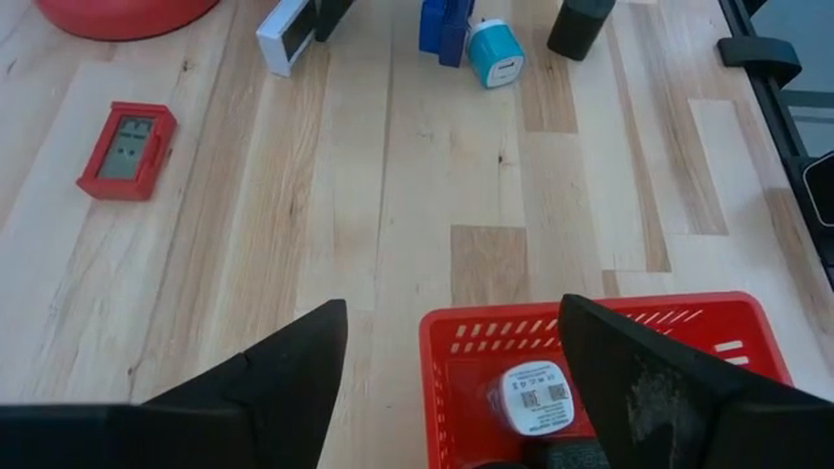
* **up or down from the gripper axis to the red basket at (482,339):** down
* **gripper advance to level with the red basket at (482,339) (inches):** 3
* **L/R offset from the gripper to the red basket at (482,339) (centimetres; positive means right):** 2
